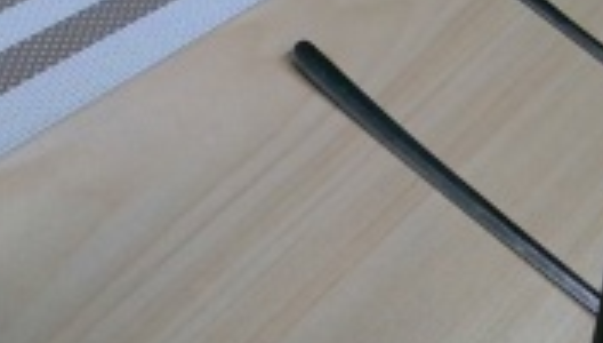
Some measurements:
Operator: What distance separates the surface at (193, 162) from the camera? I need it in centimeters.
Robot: Approximately 18.6 cm.
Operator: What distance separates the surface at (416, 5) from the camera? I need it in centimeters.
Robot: Approximately 24.7 cm.
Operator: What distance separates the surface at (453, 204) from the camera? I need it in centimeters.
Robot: Approximately 20.4 cm.
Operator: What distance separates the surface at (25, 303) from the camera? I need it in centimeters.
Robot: Approximately 15.2 cm.
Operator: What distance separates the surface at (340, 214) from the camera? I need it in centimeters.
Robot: Approximately 19.1 cm.
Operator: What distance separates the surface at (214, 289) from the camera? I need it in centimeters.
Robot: Approximately 16.8 cm.
